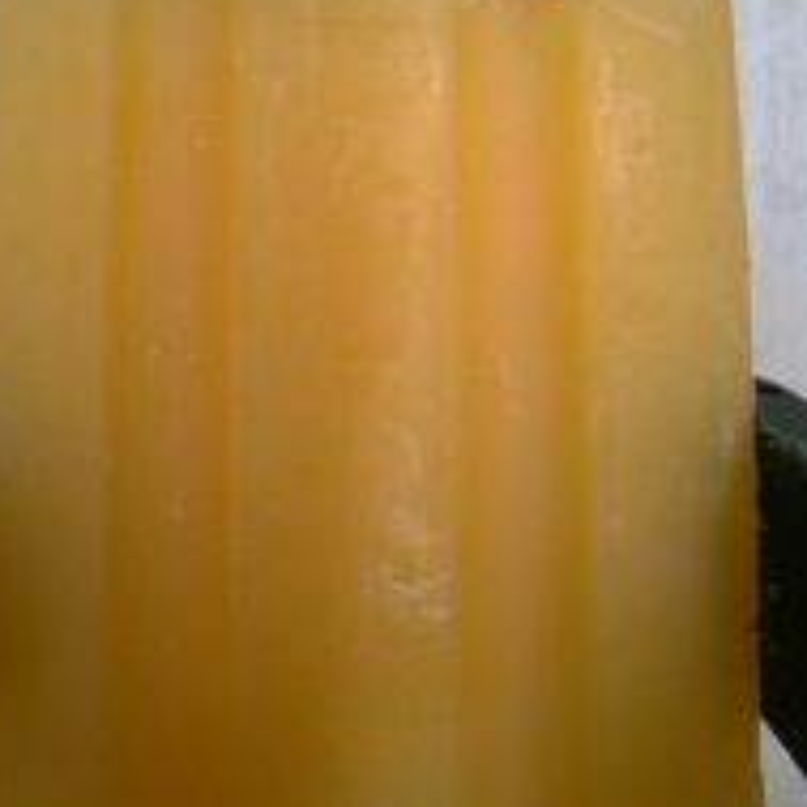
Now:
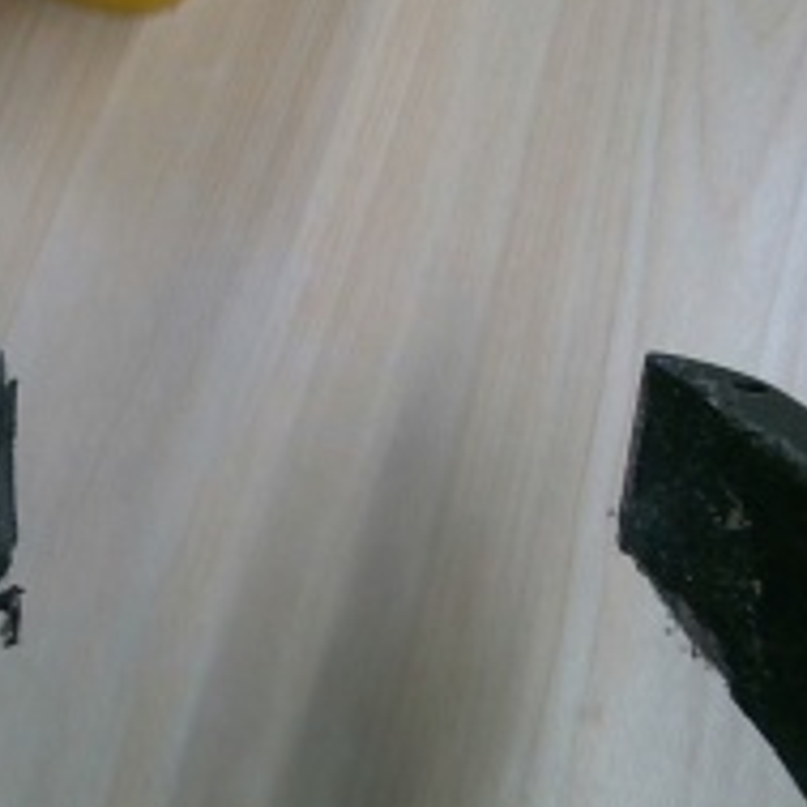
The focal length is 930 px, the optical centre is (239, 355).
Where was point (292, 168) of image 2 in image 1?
hidden
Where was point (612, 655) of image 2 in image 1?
out of view
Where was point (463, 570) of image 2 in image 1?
out of view
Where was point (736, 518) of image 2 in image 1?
on the gripper
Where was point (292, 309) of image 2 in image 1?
hidden
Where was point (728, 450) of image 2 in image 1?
on the gripper
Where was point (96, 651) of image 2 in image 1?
out of view
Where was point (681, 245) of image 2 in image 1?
out of view
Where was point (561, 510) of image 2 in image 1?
out of view
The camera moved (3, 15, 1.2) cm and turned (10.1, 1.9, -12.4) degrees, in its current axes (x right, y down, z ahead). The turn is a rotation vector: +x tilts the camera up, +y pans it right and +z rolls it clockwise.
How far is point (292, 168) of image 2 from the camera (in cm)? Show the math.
Same point in image 1: hidden, so can't triangulate
Depth: about 17.7 cm
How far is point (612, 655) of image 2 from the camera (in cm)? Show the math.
Same point in image 1: out of view, so can't triangulate
Depth: about 14.5 cm
